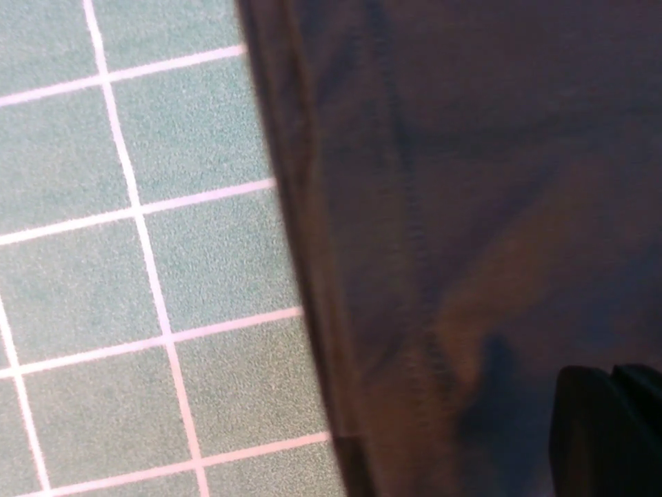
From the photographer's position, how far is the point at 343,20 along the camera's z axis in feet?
0.583

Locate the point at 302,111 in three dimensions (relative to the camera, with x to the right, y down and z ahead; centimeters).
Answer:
(-0.8, -3.9, 18.1)

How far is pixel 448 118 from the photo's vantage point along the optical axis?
17.8 cm

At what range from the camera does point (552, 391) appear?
0.181 metres

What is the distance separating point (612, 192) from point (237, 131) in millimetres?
110

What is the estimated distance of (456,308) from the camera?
0.181 m

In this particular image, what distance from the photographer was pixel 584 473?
0.095m

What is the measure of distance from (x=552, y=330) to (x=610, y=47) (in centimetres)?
8.2

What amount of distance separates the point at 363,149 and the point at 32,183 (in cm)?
9.8

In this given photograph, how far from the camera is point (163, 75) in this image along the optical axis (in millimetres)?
184

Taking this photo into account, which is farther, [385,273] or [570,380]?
[385,273]

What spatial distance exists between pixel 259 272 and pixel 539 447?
0.098 meters

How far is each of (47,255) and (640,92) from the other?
17.8cm

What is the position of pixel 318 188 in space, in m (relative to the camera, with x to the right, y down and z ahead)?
(-0.004, -0.018, 0.182)

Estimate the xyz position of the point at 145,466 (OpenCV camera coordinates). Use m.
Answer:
(-0.057, 0.067, 0.194)

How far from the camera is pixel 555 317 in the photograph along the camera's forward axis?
17.9 centimetres

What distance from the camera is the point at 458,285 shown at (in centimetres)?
18.1

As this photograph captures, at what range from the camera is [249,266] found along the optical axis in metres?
0.187

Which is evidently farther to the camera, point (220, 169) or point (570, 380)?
point (220, 169)

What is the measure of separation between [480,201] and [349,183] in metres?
0.038

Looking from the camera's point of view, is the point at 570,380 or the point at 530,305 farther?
the point at 530,305
